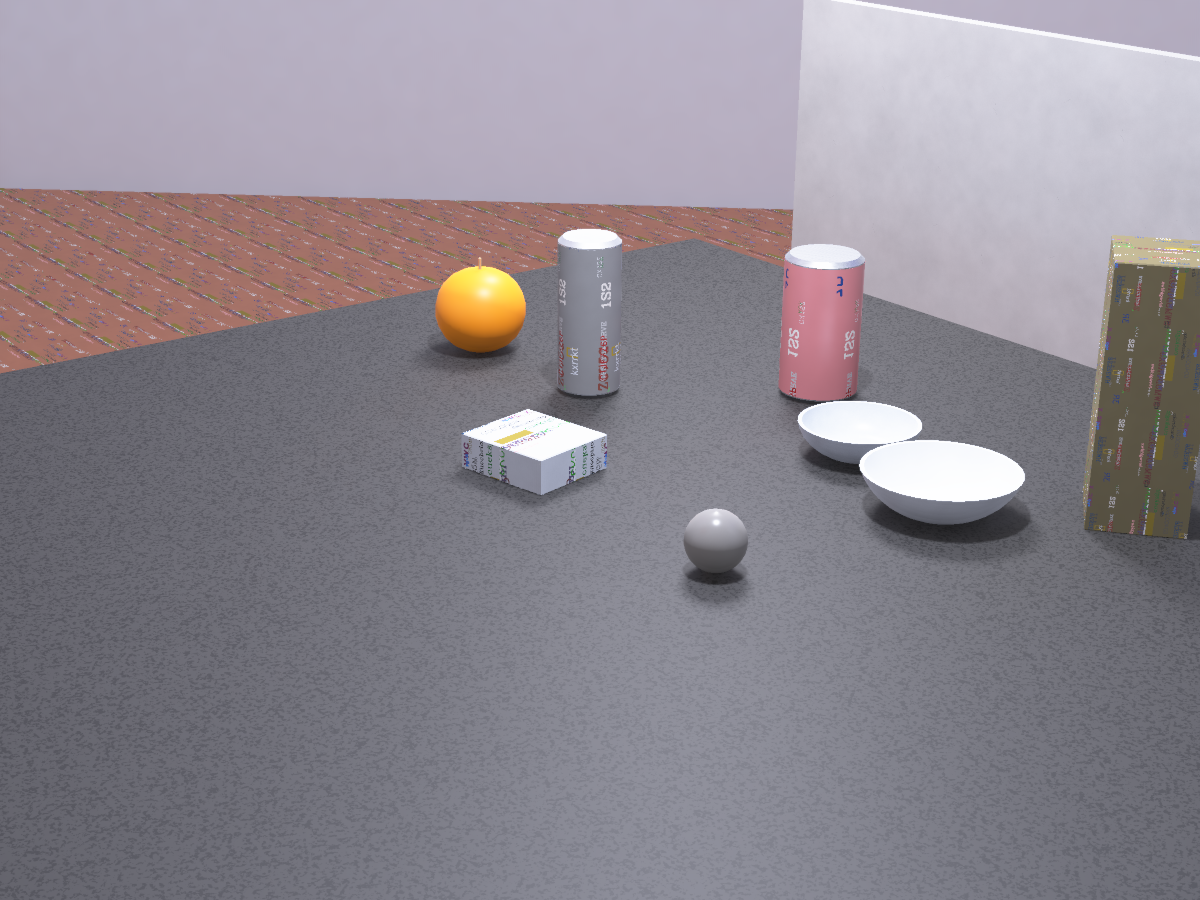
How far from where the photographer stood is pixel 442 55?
5014mm

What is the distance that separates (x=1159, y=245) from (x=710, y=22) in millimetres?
3790

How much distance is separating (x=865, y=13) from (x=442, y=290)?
24.97 inches

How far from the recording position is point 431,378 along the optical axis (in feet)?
5.238

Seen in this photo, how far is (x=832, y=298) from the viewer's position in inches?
59.40

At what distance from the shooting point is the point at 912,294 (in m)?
2.018

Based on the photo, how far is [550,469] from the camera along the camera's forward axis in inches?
53.40

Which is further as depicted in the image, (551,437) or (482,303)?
(482,303)

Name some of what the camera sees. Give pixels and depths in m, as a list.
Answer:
- bowl (941, 480): 1.371 m
- ball (715, 540): 1.211 m

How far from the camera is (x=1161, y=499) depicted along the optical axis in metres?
1.288

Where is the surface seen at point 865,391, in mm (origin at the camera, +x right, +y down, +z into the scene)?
(226, -50, 1578)

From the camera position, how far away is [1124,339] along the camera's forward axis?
1255mm

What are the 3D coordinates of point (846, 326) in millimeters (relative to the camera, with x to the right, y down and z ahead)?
(202, -101, 1522)

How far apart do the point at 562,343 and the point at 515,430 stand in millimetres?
164

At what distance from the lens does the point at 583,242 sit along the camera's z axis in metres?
1.506

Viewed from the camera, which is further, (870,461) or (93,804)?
(870,461)

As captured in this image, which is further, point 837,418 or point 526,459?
point 837,418

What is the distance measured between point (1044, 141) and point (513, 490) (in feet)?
2.500
